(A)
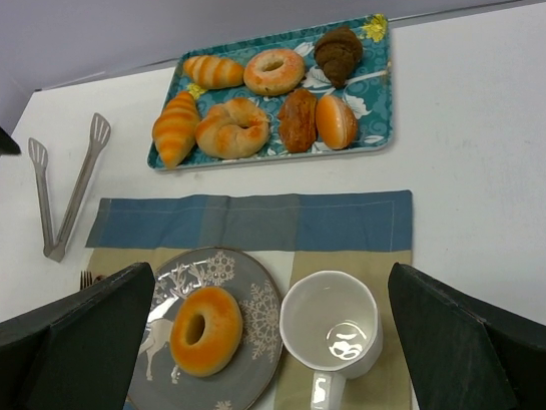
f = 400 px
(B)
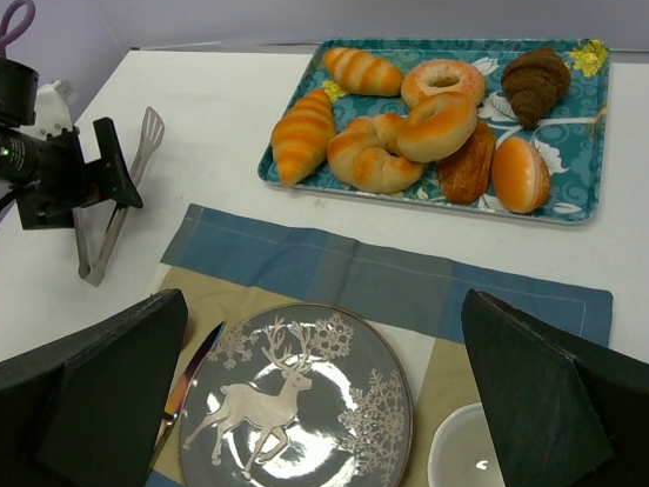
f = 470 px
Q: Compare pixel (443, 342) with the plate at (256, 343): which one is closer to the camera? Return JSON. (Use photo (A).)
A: {"answer": "pixel (443, 342)"}
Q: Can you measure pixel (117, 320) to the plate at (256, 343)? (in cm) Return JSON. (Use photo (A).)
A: {"answer_cm": 33.9}
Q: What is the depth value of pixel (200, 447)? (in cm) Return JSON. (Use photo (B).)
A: {"answer_cm": 41.5}
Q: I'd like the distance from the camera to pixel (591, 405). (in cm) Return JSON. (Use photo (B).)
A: {"answer_cm": 7.7}
